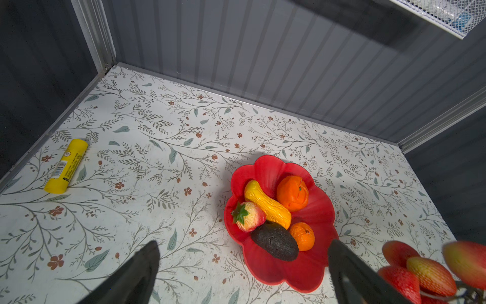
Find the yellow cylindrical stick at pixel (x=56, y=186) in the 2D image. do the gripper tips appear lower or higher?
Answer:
lower
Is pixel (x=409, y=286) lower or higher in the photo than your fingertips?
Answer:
lower
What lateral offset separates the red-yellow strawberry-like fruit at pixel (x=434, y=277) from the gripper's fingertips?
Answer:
right 7.9 in
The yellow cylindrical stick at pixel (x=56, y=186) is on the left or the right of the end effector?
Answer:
left
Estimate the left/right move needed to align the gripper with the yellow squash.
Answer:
right 2.9 in
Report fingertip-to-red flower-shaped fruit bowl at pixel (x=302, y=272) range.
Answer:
about 11.6 in
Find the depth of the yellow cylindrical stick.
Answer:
about 11.2 in
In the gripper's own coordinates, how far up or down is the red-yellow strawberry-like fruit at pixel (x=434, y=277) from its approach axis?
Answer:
down 3.9 in
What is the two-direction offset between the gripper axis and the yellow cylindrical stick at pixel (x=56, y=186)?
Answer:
left 12.2 in / down 3.4 in
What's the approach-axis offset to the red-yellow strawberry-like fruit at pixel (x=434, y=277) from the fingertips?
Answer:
about 1.6 in
